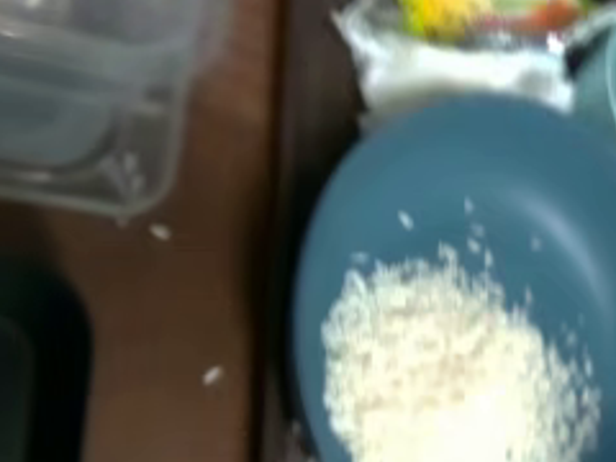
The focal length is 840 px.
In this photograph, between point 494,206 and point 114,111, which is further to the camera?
point 494,206

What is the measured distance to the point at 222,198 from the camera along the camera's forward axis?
324mm

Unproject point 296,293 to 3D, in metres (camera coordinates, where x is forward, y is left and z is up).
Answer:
(0.273, 0.003, -0.021)

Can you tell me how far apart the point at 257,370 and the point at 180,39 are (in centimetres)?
13.5

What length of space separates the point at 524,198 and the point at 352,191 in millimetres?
91

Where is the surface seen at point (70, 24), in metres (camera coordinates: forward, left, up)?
(0.317, 0.083, 0.073)

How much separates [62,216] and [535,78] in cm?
20.9

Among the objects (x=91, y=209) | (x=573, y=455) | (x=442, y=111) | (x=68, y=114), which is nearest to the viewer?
(x=68, y=114)

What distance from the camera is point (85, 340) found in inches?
9.83

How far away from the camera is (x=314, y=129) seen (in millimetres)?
348

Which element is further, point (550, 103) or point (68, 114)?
point (550, 103)

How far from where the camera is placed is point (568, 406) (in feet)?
1.157

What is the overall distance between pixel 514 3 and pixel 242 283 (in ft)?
0.604

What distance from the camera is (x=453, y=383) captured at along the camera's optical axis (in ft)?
1.090

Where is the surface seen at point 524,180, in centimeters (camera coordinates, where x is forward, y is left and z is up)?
(35.8, -9.5, 2.2)

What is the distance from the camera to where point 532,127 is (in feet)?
1.121

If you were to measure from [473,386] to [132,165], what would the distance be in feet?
0.518

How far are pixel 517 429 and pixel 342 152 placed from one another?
0.137 meters

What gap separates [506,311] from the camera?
354 mm

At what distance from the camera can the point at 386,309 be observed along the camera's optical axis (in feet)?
1.085

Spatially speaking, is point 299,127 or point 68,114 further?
point 299,127

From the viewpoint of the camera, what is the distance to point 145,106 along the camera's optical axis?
1.051 ft

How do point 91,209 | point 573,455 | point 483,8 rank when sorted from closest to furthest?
1. point 91,209
2. point 573,455
3. point 483,8
